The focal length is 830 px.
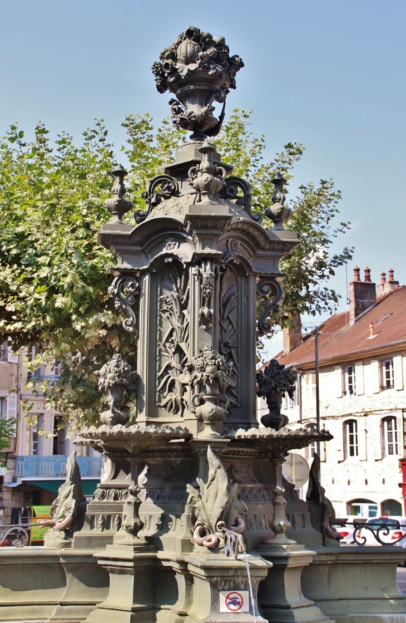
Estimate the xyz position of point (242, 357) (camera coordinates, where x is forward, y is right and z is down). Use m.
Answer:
(9.13, 0.44, 0.50)

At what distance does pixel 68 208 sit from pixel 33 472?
22308 mm

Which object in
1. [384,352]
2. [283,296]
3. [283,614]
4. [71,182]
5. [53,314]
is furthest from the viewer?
[384,352]

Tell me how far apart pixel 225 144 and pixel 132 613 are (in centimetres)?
1371

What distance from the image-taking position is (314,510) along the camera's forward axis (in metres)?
8.97

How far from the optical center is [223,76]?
939 cm

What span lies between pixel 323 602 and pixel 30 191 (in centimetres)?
1122

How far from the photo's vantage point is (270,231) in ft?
30.9

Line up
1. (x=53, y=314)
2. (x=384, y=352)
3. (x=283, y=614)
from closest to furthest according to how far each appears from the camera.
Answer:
(x=283, y=614) → (x=53, y=314) → (x=384, y=352)

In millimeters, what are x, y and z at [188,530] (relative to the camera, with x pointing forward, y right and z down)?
(7734, -138, 2042)

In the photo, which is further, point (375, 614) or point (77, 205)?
point (77, 205)

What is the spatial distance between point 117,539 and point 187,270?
2865 mm

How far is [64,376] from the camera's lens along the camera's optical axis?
1612 cm

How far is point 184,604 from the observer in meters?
7.47

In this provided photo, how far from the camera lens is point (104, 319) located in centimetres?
1409

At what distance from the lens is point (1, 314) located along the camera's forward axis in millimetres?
15688

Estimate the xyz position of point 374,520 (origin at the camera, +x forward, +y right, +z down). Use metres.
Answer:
(23.39, 4.85, 5.89)

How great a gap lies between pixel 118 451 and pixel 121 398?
0.63 meters

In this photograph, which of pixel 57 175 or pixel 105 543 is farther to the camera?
pixel 57 175

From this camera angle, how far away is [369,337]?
3859 cm

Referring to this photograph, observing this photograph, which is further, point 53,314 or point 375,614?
point 53,314

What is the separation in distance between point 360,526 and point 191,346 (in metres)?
3.49

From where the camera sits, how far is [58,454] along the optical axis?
3888 centimetres
